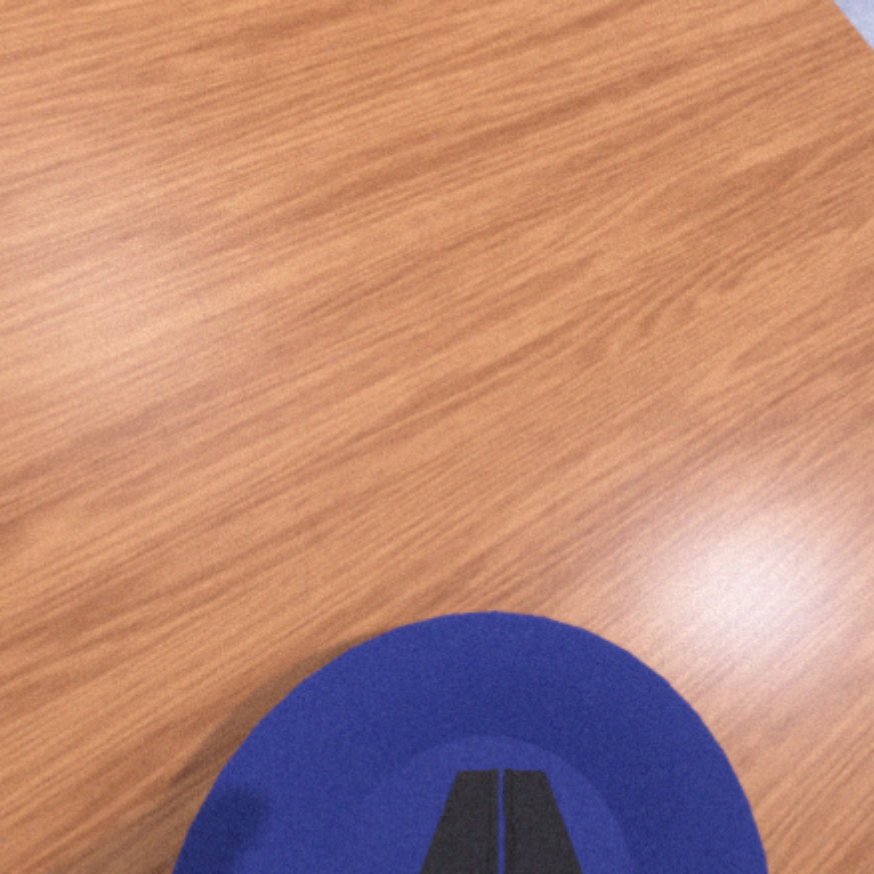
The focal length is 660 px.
Q: Fingertips to the plate at (390, 759), what's the distance in inches? Number only.
A: 3.2
Q: Would you say point (469, 344) is less than 8.3in from the gripper's fingertips?
A: Yep
Q: With 2in more along my pointing direction, would I still be short of point (424, 579)?
A: Yep
Q: Robot, is point (773, 78) under 7.8in from your finger tips?
A: Nope
Q: Gripper needs to go left or right to reach point (424, 579)?
A: left
